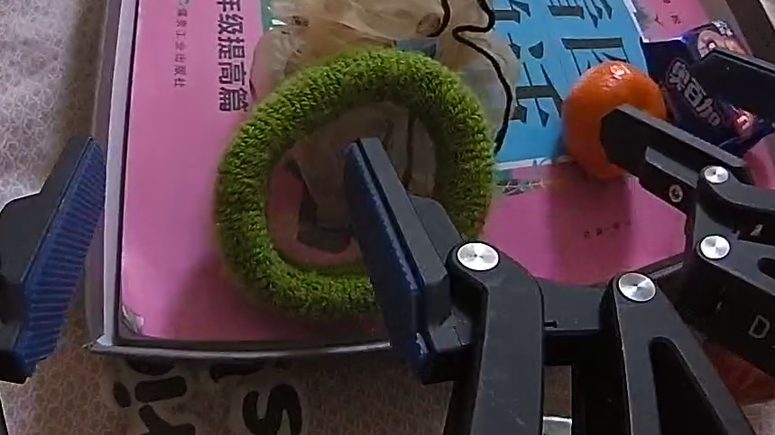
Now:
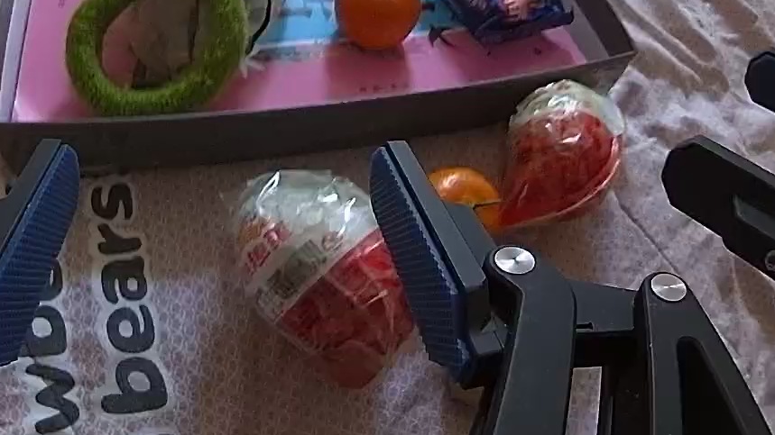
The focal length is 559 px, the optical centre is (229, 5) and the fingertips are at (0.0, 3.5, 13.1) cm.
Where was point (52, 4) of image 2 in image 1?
[165, 78]
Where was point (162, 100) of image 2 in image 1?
[359, 292]
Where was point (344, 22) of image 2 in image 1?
[569, 138]
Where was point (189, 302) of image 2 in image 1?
out of view
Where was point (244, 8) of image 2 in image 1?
[491, 150]
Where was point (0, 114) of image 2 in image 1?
[108, 312]
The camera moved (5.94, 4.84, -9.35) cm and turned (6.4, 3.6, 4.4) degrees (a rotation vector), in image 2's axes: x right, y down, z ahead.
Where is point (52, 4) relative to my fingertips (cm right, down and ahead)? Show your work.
Match in image 1: (165, 78)
Lens distortion: small
Corrected for the turn = (165, 78) rotated by (-6.4, -3.6, -4.4) degrees = (136, 150)
Disparity in y = 150 − 4 = 146 px
Pixels from centre = 150 − 5 = 145 px
Depth = (focal length × move down − pixels from centre × move ahead) ÷ disparity = (559 × 4.84 − 145 × (-9.35)) ÷ 146 = (2705.56 − (-1355.75)) ÷ 146 = 4061.31 ÷ 146 = 27.8 cm
Right of the camera ≈ -9.2 cm
Down from the camera ≈ -0.1 cm
Offset = (right, down, depth) − fingertips = (-9.2, -0.1, 27.8) − (0.0, 3.5, 13.1) = (-9.2, -3.6, 14.7) cm
If I closed now, would that point be between the fingertips? no
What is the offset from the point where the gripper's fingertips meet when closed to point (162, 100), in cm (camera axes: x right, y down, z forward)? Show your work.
Match in image 1: (359, 292)
Lens distortion: too large to triangulate
Estimated depth ≈ 21.1 cm
Right of the camera = (x − centre x) × depth ÷ focal length = (162 − 229) × 21.1 ÷ 559 = -2.5 cm
Down from the camera = (y − centre y) × depth ÷ focal length = (100 − 5) × 21.1 ÷ 559 = 3.6 cm
Offset = (right, down, depth) − fingertips = (-2.5, 3.6, 21.1) − (0.0, 3.5, 13.1) = (-2.5, 0.1, 8.0) cm
If I closed now, would that point be between the fingertips? no
